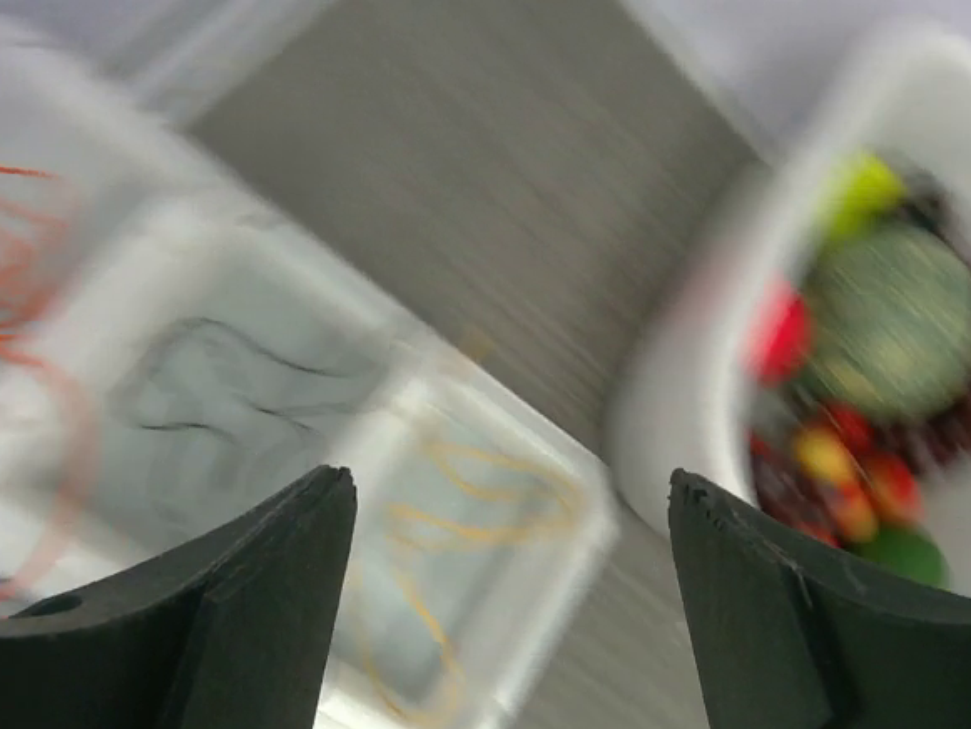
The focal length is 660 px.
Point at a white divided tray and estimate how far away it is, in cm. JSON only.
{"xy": [239, 360], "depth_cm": 34.3}
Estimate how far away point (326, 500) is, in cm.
12.8
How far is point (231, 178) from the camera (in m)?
0.356
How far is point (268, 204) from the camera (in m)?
0.362
